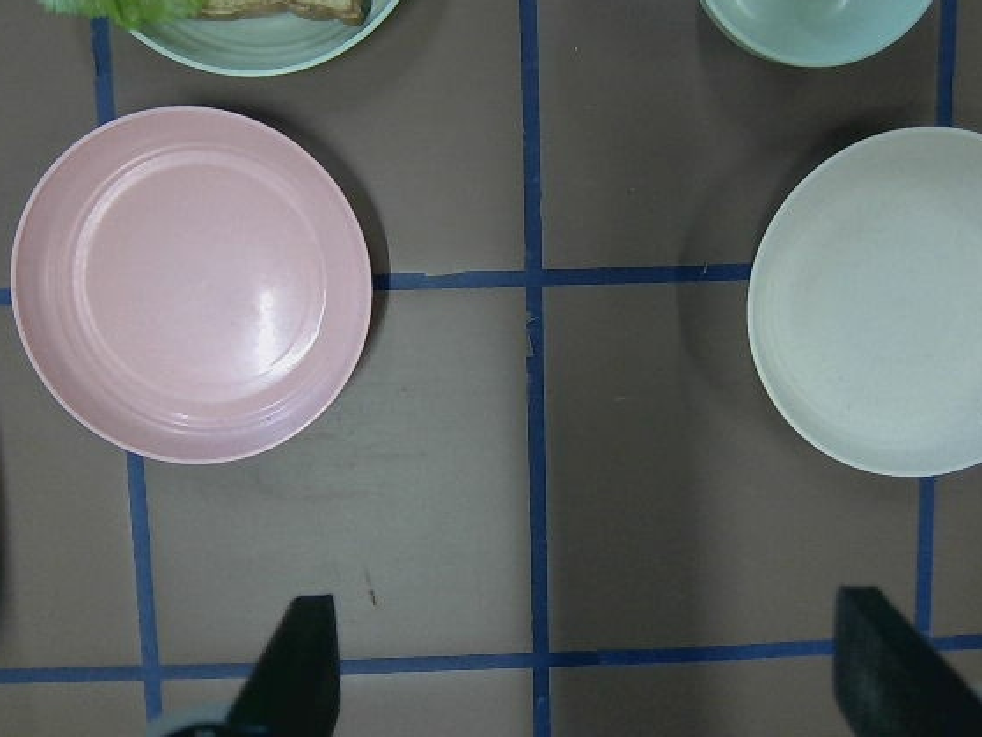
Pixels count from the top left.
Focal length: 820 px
Seen from the camera, the pink plate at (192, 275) lies at a depth of 47.6 cm.
To line up with the pink plate, the gripper must shift left.
